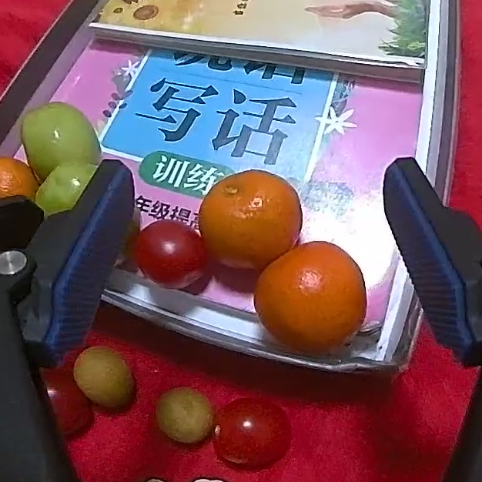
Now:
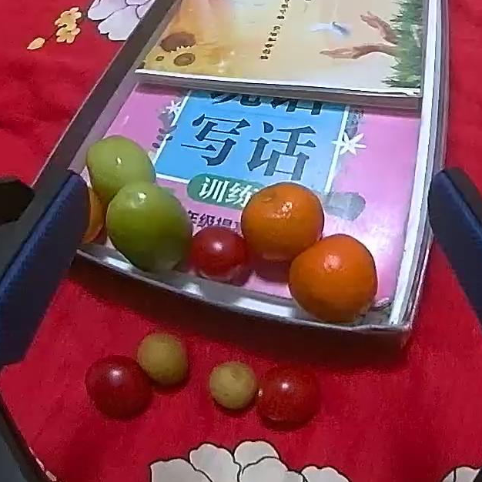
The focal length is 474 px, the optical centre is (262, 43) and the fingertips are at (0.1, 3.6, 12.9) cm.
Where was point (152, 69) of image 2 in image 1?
[108, 23]
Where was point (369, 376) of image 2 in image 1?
[350, 417]
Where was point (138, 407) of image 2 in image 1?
[75, 431]
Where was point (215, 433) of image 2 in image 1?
[165, 468]
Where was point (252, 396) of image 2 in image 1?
[208, 429]
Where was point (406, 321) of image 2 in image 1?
[399, 357]
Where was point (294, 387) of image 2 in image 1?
[259, 425]
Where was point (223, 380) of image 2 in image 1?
[172, 409]
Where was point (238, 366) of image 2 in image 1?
[190, 394]
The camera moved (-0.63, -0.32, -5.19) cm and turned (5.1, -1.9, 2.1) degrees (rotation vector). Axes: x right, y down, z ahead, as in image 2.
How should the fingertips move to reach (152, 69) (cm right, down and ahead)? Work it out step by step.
Same point in image 1: (108, 23)
Lens distortion: too large to triangulate
Depth by eye ~ 34.0 cm
Right of the camera = (x - centre x) * depth / focal length = (152 - 262) * 34.0 / 474 = -7.9 cm
Down from the camera = (y - centre y) * depth / focal length = (69 - 43) * 34.0 / 474 = 1.9 cm
Offset = (right, down, depth) - fingertips = (-7.9, 1.9, 34.0) - (0.1, 3.6, 12.9) = (-8.0, -1.7, 21.1) cm
Between the fingers? no
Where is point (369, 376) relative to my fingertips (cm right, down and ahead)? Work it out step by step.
Same point in image 1: (350, 417)
Lens distortion: too large to triangulate
Depth by eye ~ 17.4 cm
Right of the camera ~ 5.0 cm
Down from the camera ~ 15.2 cm
Offset = (right, down, depth) - fingertips = (5.0, 15.2, 17.4) - (0.1, 3.6, 12.9) = (4.9, 11.6, 4.5) cm
Between the fingers? no
